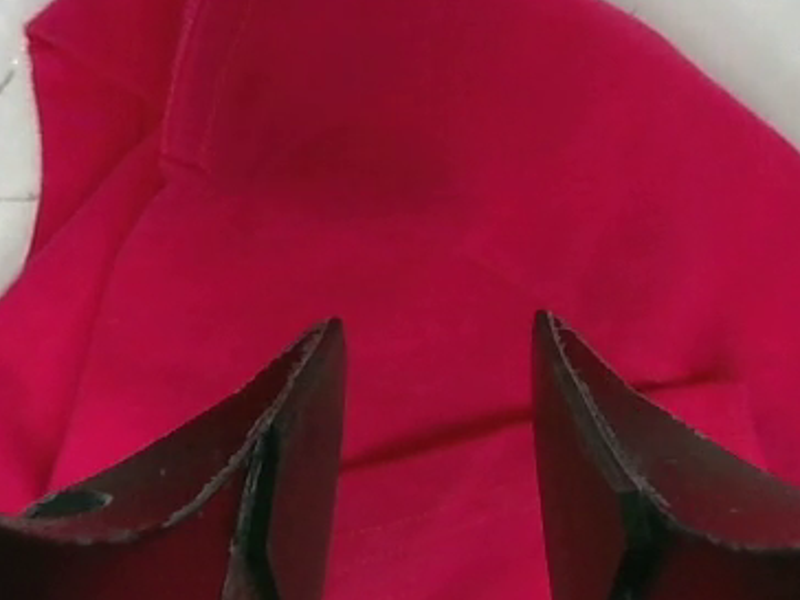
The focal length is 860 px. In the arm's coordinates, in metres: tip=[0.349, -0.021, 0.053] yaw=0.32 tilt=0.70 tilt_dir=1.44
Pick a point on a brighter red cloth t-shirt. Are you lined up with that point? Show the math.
Brighter red cloth t-shirt: pixel (326, 104)
Where the gripper would land if lowered vertically: (384, 288)
Error right in the picture ~ -0.012 m
Error up in the picture ~ 0.039 m
Picture right, in the arm's axes = (cos(yaw), sin(yaw)) = (cos(0.32), sin(0.32)) = (0.949, 0.315)
Picture up, in the arm's axes = (-sin(yaw), cos(yaw)) = (-0.315, 0.949)
Move = error right * picture right + error up * picture up = -0.012 * (0.949, 0.315) + 0.039 * (-0.315, 0.949) = (-0.024, 0.033) m
New position = tip + move = (0.349, -0.021) + (-0.024, 0.033) = (0.325, 0.012) m
Distance to move = sqrt((-0.024)**2 + 0.033**2) = 0.041 m
Lined up (within 0.02 m)? 0.041 >= 0.02, so no
